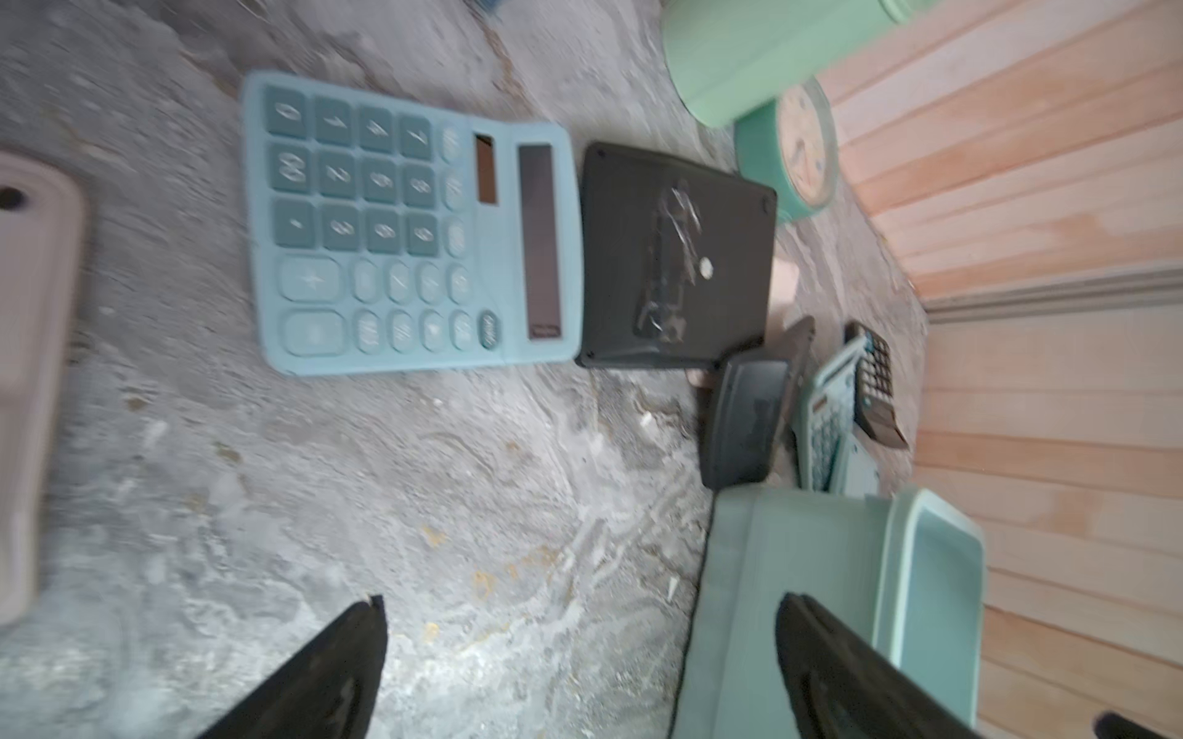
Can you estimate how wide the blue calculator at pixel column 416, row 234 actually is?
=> 14.4cm.
